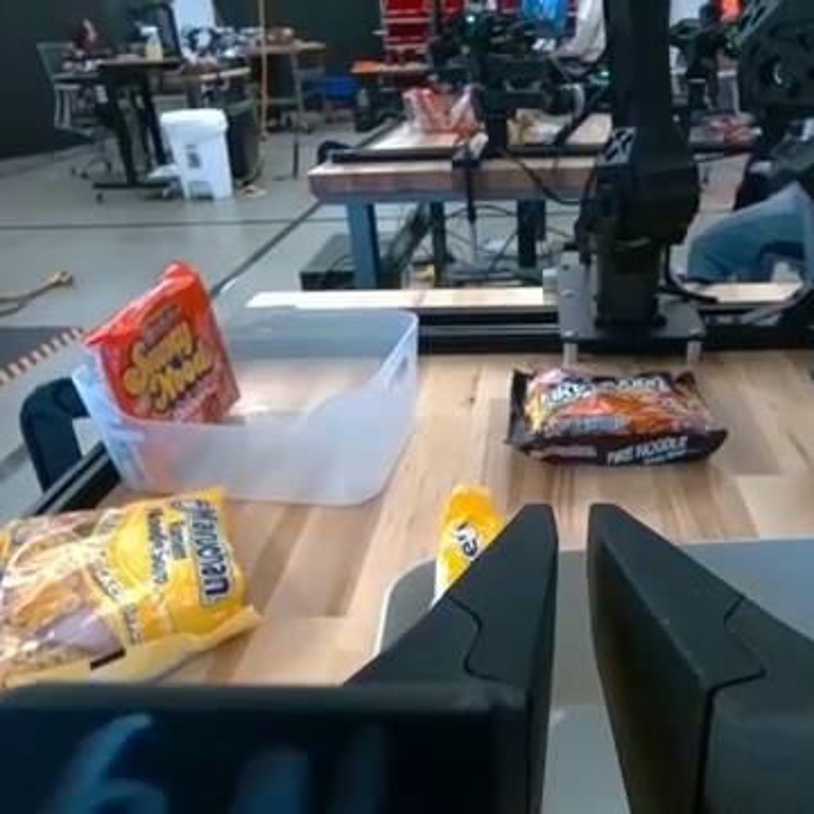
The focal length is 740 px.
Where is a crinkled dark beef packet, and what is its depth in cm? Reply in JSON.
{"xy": [679, 444], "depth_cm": 48.1}
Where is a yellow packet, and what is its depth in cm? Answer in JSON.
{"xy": [123, 579], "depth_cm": 34.7}
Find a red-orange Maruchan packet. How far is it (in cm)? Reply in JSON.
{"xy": [157, 358], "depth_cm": 46.6}
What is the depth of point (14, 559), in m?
0.366
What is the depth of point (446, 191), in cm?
168.5
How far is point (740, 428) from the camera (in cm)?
53.1
